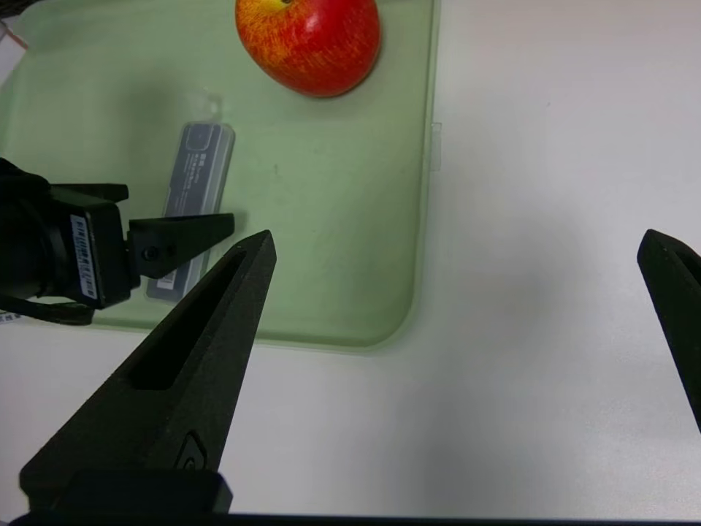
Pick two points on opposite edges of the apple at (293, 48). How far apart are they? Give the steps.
Physical size ≈ 7.6 cm
Edge pixels: (245, 48), (379, 48)
Size in pixels = 379 - 245 = 134 px
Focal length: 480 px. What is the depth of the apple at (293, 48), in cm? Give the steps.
Distance from the camera = focal length × physical size / size in pixels = 480 × 7.6 / 134 = 27.2 cm
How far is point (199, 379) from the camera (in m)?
0.077
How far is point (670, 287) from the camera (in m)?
0.103
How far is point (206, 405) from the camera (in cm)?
7.9
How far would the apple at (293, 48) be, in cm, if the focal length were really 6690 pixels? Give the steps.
Distance from the camera = focal length × physical size / size in pixels = 6690 × 7.6 / 134 = 379.4 cm
